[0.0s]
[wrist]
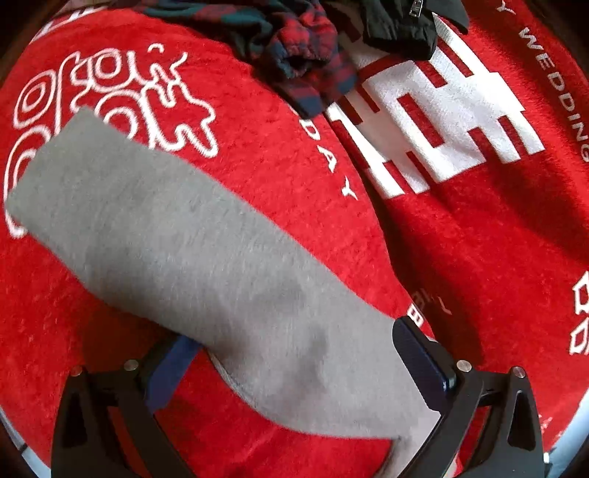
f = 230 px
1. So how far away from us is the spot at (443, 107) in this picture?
That's 0.184 metres.
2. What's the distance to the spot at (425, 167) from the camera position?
Around 0.240 metres.
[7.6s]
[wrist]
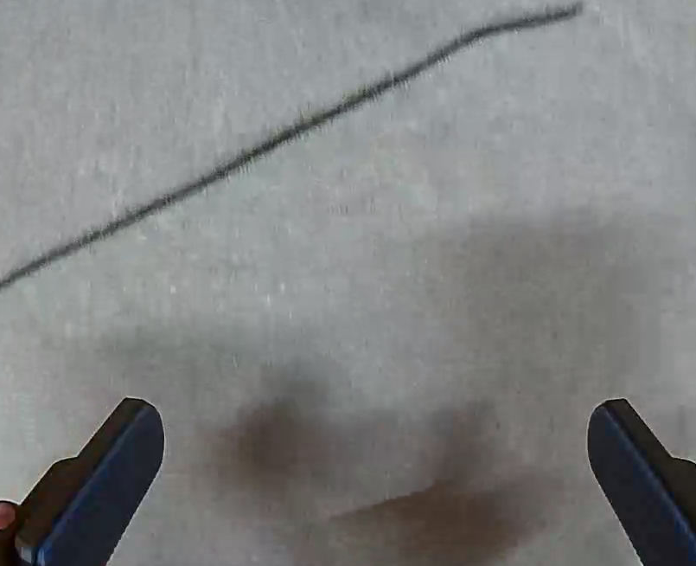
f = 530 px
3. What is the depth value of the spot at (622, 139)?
Roughly 0.202 metres from the viewpoint.
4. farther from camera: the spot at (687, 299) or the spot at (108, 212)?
I think the spot at (108, 212).
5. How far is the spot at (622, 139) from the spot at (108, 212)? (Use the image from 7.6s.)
Straight line: 0.225 metres.
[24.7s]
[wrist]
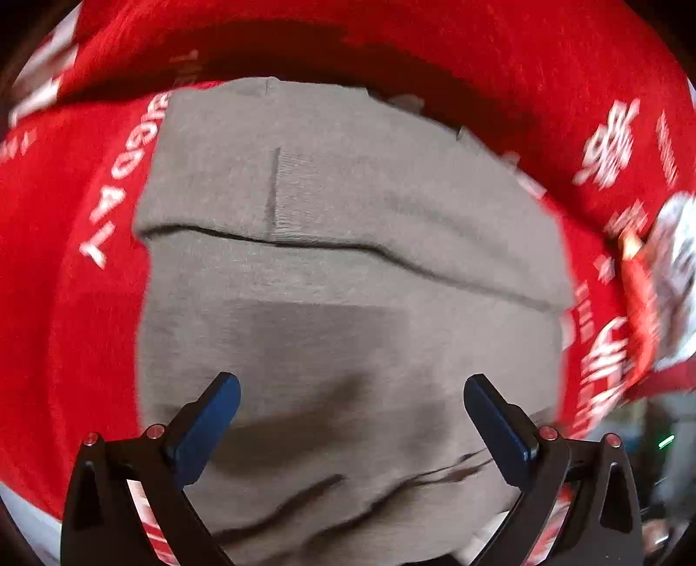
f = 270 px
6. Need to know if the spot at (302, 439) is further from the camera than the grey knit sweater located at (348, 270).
nope
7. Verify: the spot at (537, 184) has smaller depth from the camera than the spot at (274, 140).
nope
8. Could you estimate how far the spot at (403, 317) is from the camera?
Depth: 0.188 metres.
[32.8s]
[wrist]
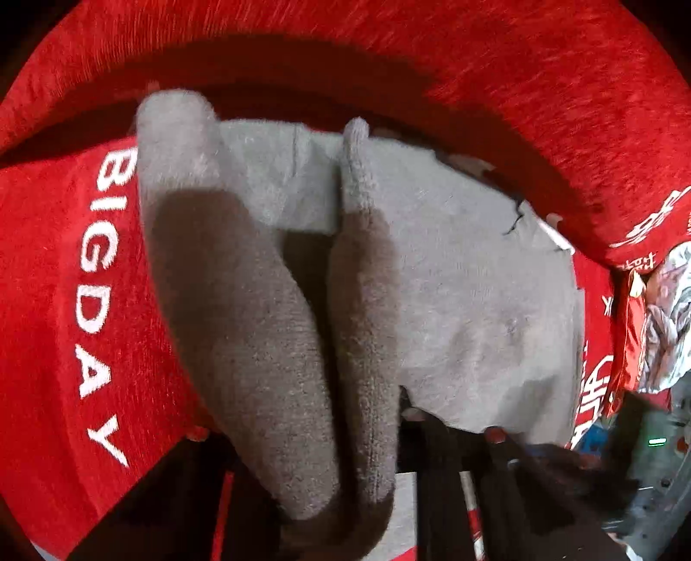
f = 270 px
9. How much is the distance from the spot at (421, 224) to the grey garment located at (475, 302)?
About 0.075 metres, straight-line.
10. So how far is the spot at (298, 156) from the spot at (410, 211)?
It comes to 0.086 metres.
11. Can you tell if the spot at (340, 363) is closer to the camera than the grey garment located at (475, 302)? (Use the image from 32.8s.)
yep
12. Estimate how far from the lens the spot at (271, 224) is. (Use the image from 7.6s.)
About 0.210 metres from the camera.
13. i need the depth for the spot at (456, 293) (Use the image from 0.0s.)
The spot at (456, 293) sits about 0.251 metres away.
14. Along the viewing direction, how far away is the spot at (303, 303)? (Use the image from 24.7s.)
Maybe 0.163 metres.
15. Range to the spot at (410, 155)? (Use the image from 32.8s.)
About 0.193 metres from the camera.
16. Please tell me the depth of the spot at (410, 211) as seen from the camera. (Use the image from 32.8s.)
About 0.182 metres from the camera.
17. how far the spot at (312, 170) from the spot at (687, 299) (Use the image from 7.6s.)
The distance is about 0.163 metres.
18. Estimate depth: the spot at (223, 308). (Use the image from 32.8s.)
I'd say 0.071 metres.
